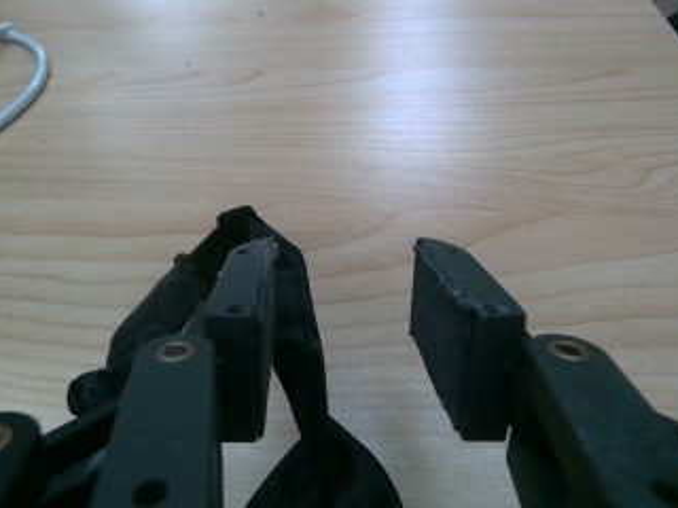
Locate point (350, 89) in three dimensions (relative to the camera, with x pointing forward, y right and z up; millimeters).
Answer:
(225, 5, 80)

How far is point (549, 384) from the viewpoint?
0.207 feet

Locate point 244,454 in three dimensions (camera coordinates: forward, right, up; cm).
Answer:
(12.2, -2.5, -5.4)

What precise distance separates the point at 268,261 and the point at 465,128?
0.479ft

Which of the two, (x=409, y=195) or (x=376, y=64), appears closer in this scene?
(x=409, y=195)

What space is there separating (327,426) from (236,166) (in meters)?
0.128

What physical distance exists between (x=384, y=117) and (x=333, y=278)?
9.1 centimetres

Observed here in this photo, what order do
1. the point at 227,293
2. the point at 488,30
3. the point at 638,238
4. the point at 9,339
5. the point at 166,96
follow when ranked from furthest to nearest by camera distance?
the point at 488,30, the point at 166,96, the point at 638,238, the point at 9,339, the point at 227,293

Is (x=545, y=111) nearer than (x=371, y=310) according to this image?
No

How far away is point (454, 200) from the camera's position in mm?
180

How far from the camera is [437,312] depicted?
8.7 cm

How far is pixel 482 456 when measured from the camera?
12.3 centimetres

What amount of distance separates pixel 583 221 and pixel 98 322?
174mm

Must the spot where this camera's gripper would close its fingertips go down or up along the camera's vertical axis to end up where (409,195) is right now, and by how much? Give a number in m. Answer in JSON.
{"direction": "up", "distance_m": 0.029}

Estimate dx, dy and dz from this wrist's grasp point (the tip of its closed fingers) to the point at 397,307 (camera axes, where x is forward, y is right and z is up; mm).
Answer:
(38, 17, -11)

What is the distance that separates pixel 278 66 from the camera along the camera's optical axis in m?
0.239

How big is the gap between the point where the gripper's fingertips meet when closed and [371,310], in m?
0.040

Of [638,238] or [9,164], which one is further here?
[9,164]

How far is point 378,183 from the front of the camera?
18.5cm

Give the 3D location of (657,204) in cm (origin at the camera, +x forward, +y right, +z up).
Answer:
(17.8, 11.8, 1.8)

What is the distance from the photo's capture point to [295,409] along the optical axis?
0.276 feet

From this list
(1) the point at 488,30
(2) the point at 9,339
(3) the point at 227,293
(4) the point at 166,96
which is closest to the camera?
(3) the point at 227,293

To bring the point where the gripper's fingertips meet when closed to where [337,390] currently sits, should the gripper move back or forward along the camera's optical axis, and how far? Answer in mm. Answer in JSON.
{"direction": "forward", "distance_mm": 21}

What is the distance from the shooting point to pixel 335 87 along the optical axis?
22.7cm

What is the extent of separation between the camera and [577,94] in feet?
0.723

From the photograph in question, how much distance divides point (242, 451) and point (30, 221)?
128 millimetres

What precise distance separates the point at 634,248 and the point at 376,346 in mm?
98
